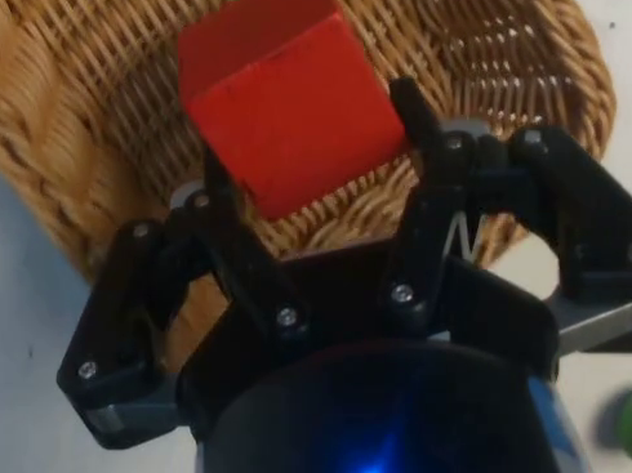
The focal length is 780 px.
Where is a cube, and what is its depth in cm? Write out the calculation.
Position in the image: (288, 112)
Endpoints: (202, 137), (362, 50)
Apparent span = sqrt((362 - 202)^2 + (137 - 50)^2) = 182 px
Real span: about 4.3 cm
Depth = focal length * real span / apparent span = 780 * 4.3 / 182 = 18.4 cm
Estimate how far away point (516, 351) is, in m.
0.130
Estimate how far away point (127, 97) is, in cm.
29.8
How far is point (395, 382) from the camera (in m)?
0.115
